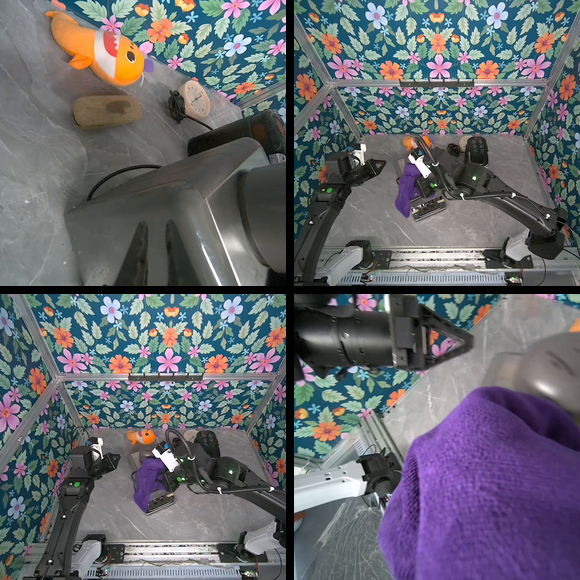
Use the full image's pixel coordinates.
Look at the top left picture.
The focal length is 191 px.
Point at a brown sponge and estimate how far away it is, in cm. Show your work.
Pixel: (107, 112)
Edges: (72, 114), (142, 108)
Apparent size = sqrt((142 - 72)^2 + (114 - 108)^2) = 70 px
True size: about 15.6 cm
Distance from the camera = focal length * true size / apparent size = 191 * 15.6 / 70 = 42.6 cm
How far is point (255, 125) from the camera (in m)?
0.45
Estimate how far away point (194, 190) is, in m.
0.13
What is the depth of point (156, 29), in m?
0.56
